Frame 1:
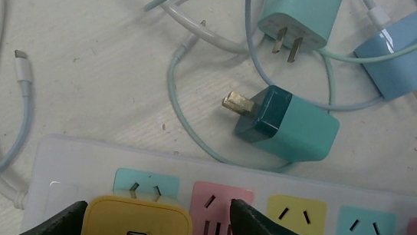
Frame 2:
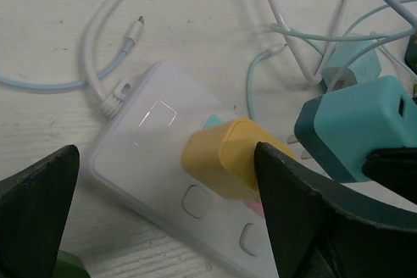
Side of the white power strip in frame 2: left.
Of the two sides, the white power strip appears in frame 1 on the left.
